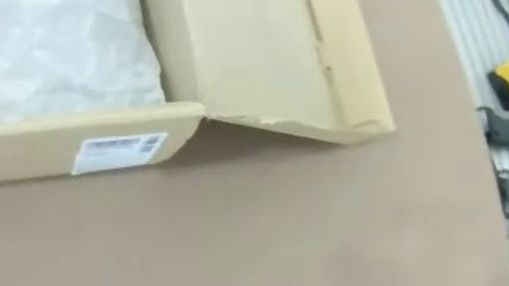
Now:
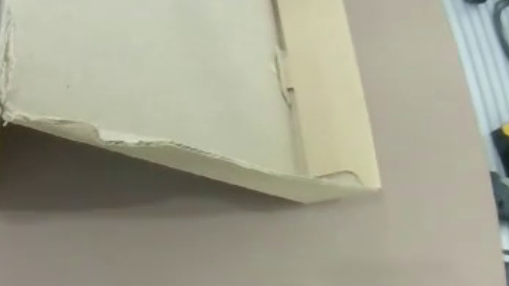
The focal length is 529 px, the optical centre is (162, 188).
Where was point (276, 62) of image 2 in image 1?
[317, 50]
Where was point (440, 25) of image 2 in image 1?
[432, 2]
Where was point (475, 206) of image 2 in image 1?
[468, 136]
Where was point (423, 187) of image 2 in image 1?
[427, 126]
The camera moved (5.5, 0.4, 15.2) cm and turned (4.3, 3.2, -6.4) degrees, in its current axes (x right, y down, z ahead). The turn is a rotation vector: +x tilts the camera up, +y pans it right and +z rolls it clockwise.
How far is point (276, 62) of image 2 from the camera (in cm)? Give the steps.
In image 1: (317, 50)
Lens distortion: too large to triangulate
Depth by eye ≈ 31.1 cm
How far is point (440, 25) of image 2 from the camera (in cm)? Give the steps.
In image 1: (432, 2)
Lens distortion: too large to triangulate
Depth by eye ≈ 39.8 cm
